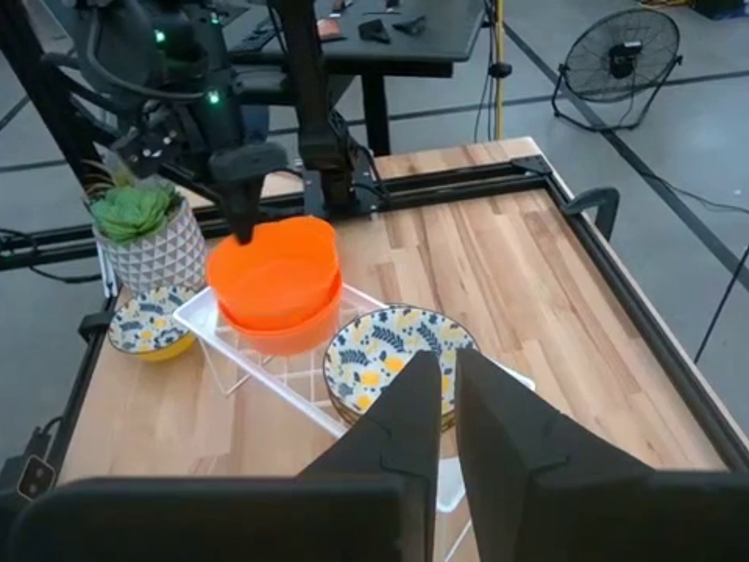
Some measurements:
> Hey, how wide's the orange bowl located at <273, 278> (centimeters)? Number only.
11.9
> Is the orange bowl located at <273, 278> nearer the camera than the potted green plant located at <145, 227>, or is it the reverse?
orange bowl
